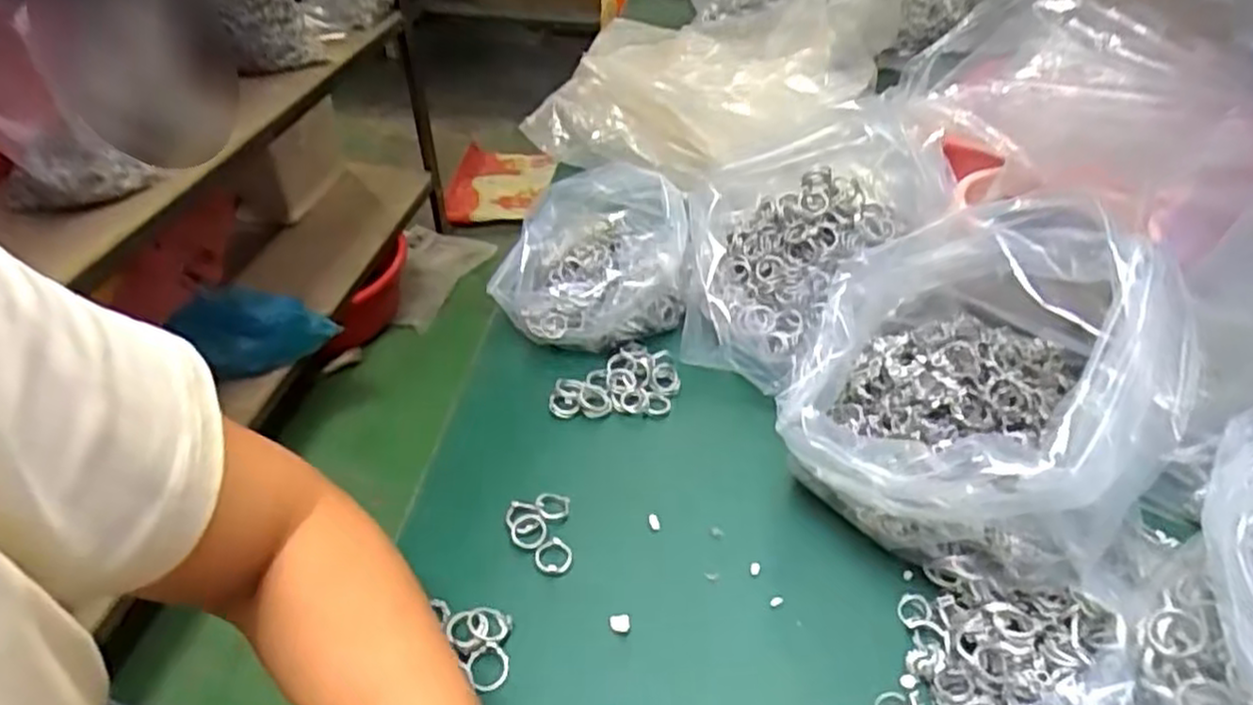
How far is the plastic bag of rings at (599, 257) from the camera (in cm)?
59.2
